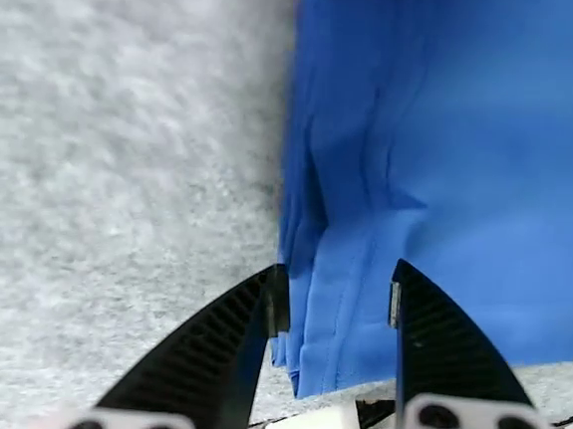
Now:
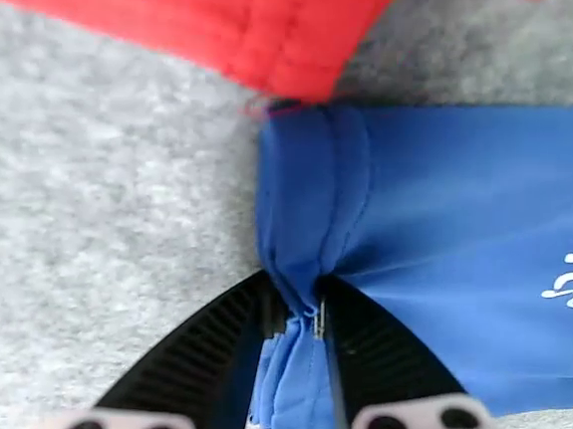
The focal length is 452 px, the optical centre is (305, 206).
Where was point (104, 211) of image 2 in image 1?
[85, 111]
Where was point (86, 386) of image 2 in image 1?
[87, 325]
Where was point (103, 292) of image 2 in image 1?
[94, 212]
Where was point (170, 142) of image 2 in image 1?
[148, 21]
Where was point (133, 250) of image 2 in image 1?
[120, 161]
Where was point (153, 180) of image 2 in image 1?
[134, 71]
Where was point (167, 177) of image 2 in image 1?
[149, 67]
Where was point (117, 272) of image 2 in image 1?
[106, 188]
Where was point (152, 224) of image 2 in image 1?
[138, 128]
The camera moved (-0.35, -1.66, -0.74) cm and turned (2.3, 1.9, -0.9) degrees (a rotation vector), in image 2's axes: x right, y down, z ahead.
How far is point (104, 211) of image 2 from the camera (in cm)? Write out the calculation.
Match in image 1: (85, 111)
Lens distortion: small
Corrected for the turn = (85, 111) rotated by (-2.3, -1.9, 0.9) degrees = (69, 125)
Parallax in y = 125 − 211 = -86 px
Pixels from centre = 125 − 206 = -81 px
Depth = (focal length × move down − pixels from centre × move ahead) ÷ parallax = (452 × (-1.66) − (-81) × (-0.74)) ÷ (-86) = (-750.32 − 59.94) ÷ (-86) = -810.26 ÷ (-86) = 9.4 cm
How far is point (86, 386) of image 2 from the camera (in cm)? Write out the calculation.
Match in image 1: (87, 325)
Lens distortion: small
Corrected for the turn = (87, 325) rotated by (-2.3, -1.9, 0.9) degrees = (64, 343)
Parallax in y = 343 − 386 = -43 px
Pixels from centre = 343 − 206 = 137 px
Depth = (focal length × move down − pixels from centre × move ahead) ÷ parallax = (452 × (-1.66) − 137 × (-0.74)) ÷ (-43) = (-750.32 − (-101.38)) ÷ (-43) = -648.94 ÷ (-43) = 15.1 cm
